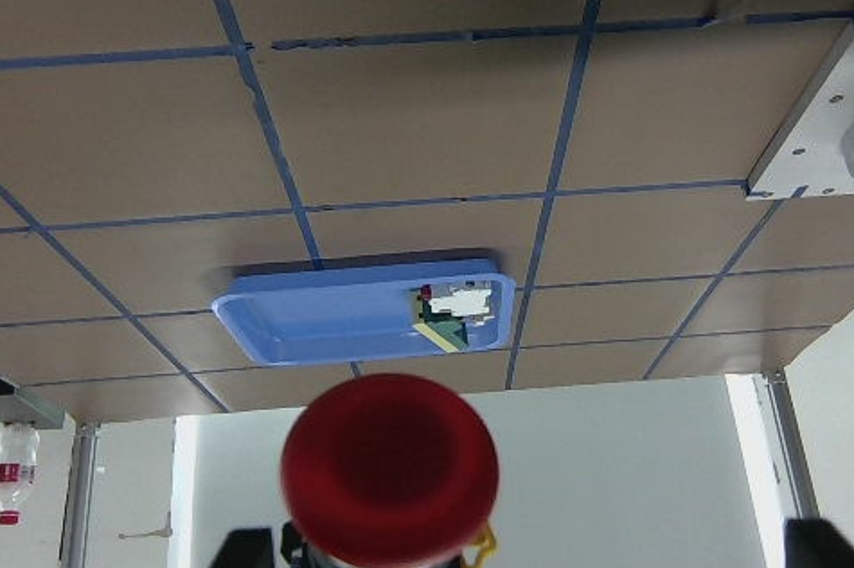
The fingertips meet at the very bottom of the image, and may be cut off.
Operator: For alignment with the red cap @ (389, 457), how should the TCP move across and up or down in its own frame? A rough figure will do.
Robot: To face the red cap @ (389, 457) head-on, the hand should translate 1 inch to the left and 1 inch up.
